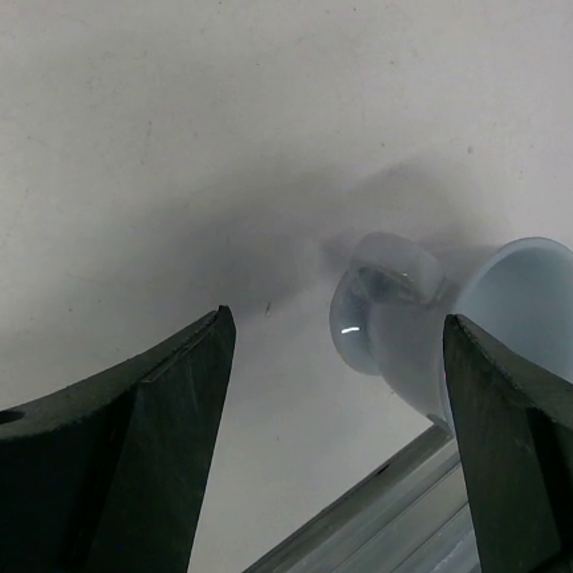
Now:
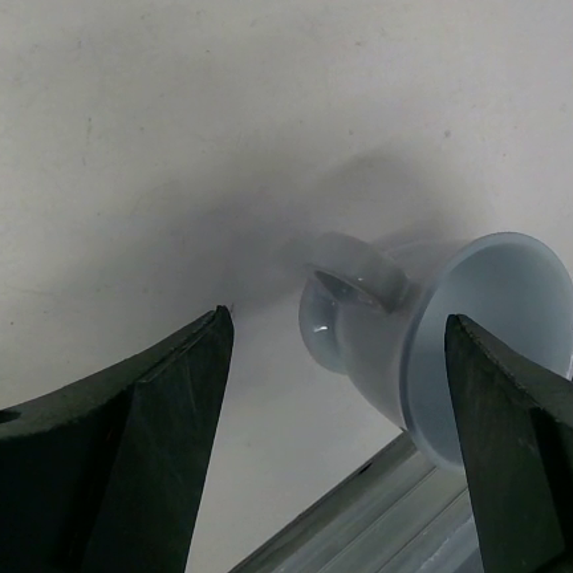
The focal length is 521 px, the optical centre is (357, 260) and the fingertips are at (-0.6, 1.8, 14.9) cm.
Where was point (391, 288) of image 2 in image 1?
[433, 285]
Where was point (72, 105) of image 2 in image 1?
[135, 109]
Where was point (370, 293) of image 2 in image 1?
[414, 289]
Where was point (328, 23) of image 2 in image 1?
[365, 43]
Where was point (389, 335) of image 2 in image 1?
[428, 330]
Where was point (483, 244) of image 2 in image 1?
[516, 247]
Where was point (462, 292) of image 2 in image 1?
[487, 296]
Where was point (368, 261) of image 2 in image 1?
[413, 258]
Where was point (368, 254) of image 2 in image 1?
[413, 251]
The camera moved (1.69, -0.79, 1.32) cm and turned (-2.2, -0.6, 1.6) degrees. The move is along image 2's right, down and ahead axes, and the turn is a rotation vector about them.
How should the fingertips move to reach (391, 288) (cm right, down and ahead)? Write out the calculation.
Match in image 1: (433, 285)
Lens distortion: small
Corrected for the turn = (433, 285) rotated by (2.2, 0.6, -1.6) degrees = (439, 263)
Disparity in x = 439 - 391 = 48 px
Pixels from centre = 439 - 357 = 82 px
Depth = (focal length · move right - pixels from centre · move ahead) / disparity = (521 · 1.69 - 82 · 1.32) / 48 = (880.49 - 108.24) / 48 = 772.25 / 48 = 16.1 cm
Right of the camera = (x - centre x) · depth / focal length = (391 - 357) · 16.1 / 521 = 1.1 cm
Down from the camera = (y - centre y) · depth / focal length = (288 - 260) · 16.1 / 521 = 0.9 cm
Offset = (right, down, depth) - fingertips = (1.1, 0.9, 16.1) - (-0.6, 1.8, 14.9) = (1.7, -0.9, 1.2) cm
Between the fingers? maybe
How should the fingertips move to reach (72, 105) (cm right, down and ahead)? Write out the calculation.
Match in image 1: (135, 109)
Lens distortion: small
Corrected for the turn = (135, 109) rotated by (2.2, 0.6, -1.6) degrees = (134, 94)
Disparity in x = 134 - 72 = 62 px
Pixels from centre = 134 - 357 = -223 px
Depth = (focal length · move right - pixels from centre · move ahead) / disparity = (521 · 1.69 - (-223) · 1.32) / 62 = (880.49 - (-294.36)) / 62 = 1174.85 / 62 = 18.9 cm
Right of the camera ≈ -10.5 cm
Down from the camera ≈ -5.7 cm
Offset = (right, down, depth) - fingertips = (-10.5, -5.7, 18.9) - (-0.6, 1.8, 14.9) = (-9.9, -7.5, 4.0) cm
Between the fingers? no
